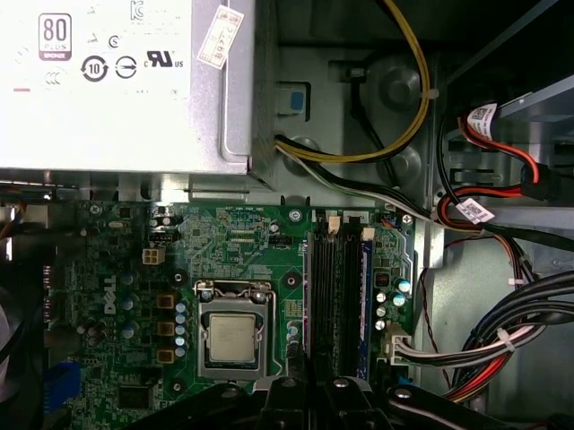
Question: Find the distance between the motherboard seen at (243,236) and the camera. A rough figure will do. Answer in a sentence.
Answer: Looking through the camera, the motherboard seen at (243,236) is about 234 millimetres away.

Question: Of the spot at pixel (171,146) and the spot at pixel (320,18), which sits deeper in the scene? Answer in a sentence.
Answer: Given the spot at pixel (171,146) and the spot at pixel (320,18), the farther one from the lens is the spot at pixel (320,18).

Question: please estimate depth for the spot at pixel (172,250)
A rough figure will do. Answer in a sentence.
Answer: The spot at pixel (172,250) lies at roughly 235 millimetres from the camera.

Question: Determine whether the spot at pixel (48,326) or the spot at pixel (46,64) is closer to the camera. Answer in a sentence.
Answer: Looking at the spot at pixel (48,326) and the spot at pixel (46,64), the camera sits closer to the spot at pixel (46,64).

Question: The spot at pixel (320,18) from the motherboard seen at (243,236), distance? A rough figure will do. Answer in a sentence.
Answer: Taking depth into account, the spot at pixel (320,18) and the motherboard seen at (243,236) are 137 millimetres apart.

